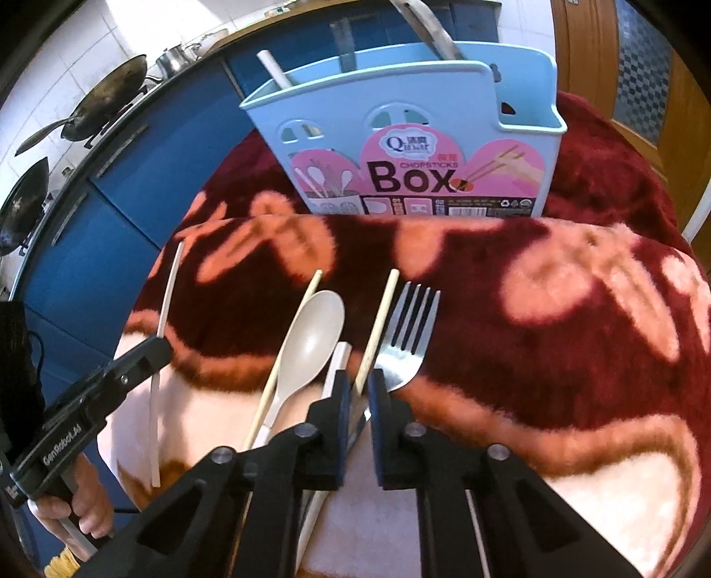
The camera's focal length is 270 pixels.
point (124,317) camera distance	55.2 cm
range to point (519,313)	12.5 cm
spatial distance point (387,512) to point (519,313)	11.9 cm
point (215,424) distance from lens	14.6 cm
